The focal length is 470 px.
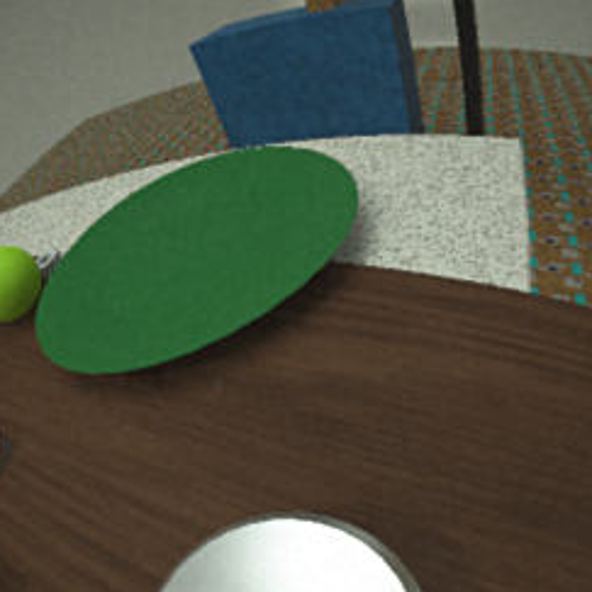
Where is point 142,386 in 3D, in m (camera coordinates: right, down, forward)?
(-0.077, 0.042, 0.221)

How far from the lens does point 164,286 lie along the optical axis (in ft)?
0.889

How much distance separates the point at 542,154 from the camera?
205.5 centimetres

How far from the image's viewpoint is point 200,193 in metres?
0.342

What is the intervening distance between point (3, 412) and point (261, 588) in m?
0.224

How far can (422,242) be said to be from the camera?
0.811ft

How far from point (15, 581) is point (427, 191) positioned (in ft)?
1.022

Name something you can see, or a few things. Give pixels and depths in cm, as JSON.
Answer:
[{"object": "ball", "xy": [6, 283], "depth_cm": 28.4}, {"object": "plate", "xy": [193, 257], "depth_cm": 28.4}]

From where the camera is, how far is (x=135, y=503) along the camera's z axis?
17.2 centimetres

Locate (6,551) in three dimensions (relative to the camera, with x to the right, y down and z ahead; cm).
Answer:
(-14.5, 11.2, 17.1)

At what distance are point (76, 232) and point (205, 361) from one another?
25.2cm

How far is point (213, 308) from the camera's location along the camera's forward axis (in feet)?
0.773

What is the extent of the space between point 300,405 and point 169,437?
0.061m

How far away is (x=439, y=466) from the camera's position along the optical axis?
15.1 centimetres

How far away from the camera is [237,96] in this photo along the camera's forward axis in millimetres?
1853
